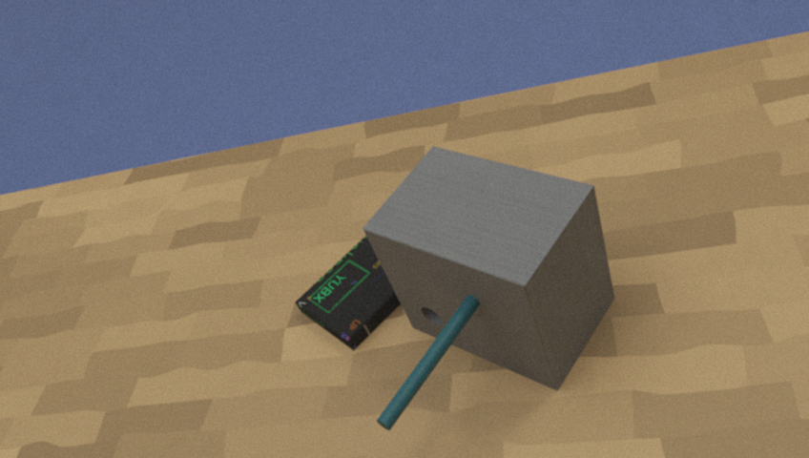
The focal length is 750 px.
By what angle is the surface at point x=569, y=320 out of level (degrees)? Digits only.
90
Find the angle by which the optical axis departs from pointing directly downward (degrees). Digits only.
47
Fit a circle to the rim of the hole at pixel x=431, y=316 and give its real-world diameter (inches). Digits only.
0.5
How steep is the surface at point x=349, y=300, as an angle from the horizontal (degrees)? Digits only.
0
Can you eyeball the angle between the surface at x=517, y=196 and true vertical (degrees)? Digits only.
90
